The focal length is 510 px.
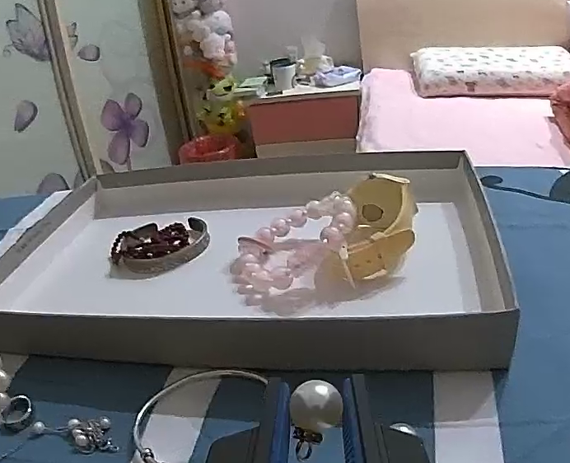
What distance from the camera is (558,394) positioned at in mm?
195

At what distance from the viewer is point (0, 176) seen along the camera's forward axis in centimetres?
127.0

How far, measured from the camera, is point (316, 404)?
4.64 inches

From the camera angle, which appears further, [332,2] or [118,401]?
[332,2]

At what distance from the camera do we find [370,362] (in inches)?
8.90

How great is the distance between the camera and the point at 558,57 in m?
1.71

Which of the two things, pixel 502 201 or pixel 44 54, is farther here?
pixel 44 54

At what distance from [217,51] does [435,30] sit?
0.93 m

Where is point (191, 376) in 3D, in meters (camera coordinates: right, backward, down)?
(-0.048, -0.246, 0.072)

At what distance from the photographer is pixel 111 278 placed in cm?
34.5

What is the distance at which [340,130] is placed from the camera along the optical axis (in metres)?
2.00

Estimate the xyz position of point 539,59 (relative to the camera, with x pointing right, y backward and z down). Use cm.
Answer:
(95.7, -169.5, -67.5)

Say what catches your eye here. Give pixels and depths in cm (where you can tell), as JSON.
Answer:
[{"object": "small ring", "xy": [19, 410]}, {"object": "thin silver bangle", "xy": [186, 398]}, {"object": "pearl earring", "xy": [315, 409], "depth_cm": 11.7}]

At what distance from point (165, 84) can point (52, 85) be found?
818 mm

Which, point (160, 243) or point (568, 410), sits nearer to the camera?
point (568, 410)

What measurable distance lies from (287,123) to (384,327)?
6.186 feet

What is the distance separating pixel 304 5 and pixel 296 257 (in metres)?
2.09

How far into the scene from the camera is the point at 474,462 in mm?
175
